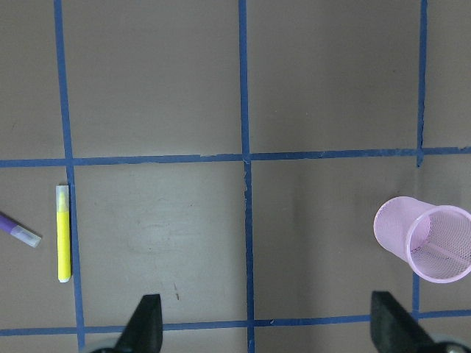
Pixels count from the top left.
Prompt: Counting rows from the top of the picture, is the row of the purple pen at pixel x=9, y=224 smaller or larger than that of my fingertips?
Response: smaller

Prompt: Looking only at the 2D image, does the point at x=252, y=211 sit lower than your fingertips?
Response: no

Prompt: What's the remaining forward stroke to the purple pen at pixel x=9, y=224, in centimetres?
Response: 29.8

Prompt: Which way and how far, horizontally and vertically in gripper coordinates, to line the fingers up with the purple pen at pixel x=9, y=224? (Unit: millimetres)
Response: left: 323 and down: 38

